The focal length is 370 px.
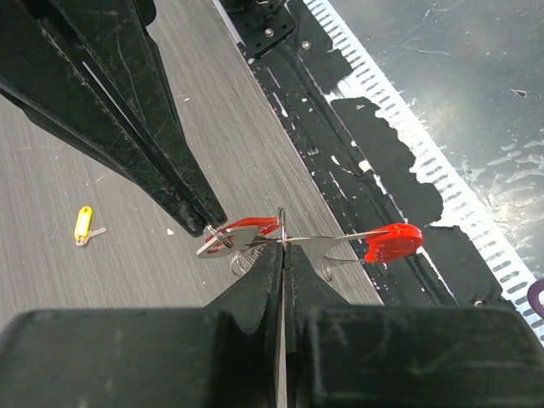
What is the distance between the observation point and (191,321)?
0.034m

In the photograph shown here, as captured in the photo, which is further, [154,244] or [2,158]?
[2,158]

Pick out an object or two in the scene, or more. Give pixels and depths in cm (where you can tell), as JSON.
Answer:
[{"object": "yellow-headed key", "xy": [82, 223], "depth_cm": 52.6}, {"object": "keyring", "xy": [281, 222]}, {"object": "red-headed key", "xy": [393, 241], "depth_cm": 17.1}]

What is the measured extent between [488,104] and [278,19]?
0.909ft

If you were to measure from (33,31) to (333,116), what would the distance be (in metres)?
0.370

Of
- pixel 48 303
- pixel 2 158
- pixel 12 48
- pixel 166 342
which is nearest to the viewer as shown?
pixel 166 342

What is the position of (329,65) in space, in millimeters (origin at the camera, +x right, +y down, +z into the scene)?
(69, -166, 438)

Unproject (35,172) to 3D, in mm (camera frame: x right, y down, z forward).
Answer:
(-376, -51, 597)

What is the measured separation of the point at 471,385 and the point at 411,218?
0.356 meters

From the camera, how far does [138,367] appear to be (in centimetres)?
3.2

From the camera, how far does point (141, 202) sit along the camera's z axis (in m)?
0.500

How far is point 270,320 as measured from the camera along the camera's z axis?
0.079m

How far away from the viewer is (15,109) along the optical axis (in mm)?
652

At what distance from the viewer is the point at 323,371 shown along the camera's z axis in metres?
0.032

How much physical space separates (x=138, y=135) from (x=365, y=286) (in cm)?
31.5

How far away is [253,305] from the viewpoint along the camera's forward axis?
8.3cm

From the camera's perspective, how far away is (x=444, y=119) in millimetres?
374

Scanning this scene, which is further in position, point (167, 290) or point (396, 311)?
point (167, 290)
